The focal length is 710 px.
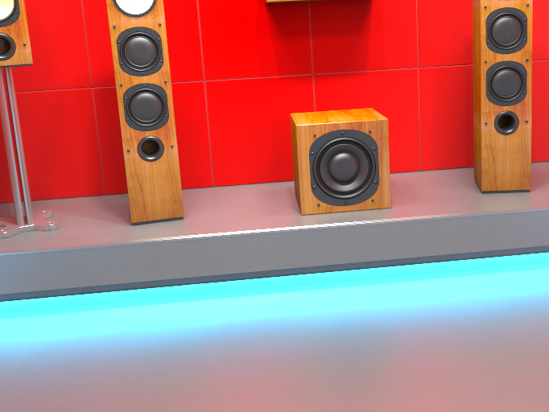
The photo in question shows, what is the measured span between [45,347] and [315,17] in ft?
5.90

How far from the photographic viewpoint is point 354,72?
10.8 feet

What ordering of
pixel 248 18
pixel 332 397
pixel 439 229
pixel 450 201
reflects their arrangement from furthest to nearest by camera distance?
pixel 248 18, pixel 450 201, pixel 439 229, pixel 332 397

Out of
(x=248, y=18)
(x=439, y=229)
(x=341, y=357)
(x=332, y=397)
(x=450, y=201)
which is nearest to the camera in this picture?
(x=332, y=397)

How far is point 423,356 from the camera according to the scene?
2144 mm

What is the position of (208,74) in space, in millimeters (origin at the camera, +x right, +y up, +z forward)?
(-302, 601, 3261)

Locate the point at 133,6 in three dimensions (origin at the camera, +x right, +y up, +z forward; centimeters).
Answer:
(-52, 74, 266)

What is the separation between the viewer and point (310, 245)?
8.73 feet

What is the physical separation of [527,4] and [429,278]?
114 cm

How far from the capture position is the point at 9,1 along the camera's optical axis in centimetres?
265

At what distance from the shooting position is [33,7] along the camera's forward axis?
10.4 ft

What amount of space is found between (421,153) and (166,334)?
1.58 metres

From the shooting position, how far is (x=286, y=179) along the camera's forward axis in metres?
3.40

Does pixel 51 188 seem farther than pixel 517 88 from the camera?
Yes

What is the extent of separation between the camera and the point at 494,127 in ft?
10.1

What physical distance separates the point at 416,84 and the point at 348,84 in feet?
1.07

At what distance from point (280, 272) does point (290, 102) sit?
857mm

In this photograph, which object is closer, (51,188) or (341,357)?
(341,357)

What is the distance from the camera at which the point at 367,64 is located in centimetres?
328

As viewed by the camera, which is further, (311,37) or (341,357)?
(311,37)

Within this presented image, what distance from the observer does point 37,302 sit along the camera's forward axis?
2822mm

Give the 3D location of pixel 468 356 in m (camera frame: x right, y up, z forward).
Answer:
(0.58, -0.45, 2.11)

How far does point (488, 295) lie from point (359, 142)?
2.45 ft
